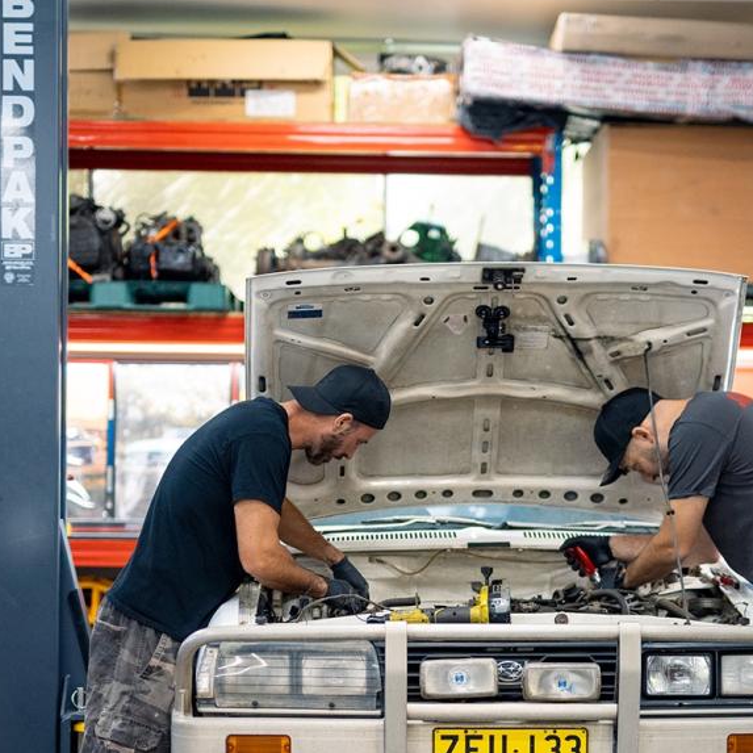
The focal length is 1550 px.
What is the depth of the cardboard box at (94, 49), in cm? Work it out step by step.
Endpoints: (68, 38), (128, 38)
Real size ≈ 31.9 cm
Size in the image = 128 − 68 = 60 px
Depth = focal length × real size ÷ size in the image = 1550 × 31.9 ÷ 60 = 824.1 cm
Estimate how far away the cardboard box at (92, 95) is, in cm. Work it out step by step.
Endpoints: (67, 95), (117, 95)
Real size ≈ 26.4 cm
Size in the image = 117 − 67 = 50 px
Depth = focal length × real size ÷ size in the image = 1550 × 26.4 ÷ 50 = 818.4 cm
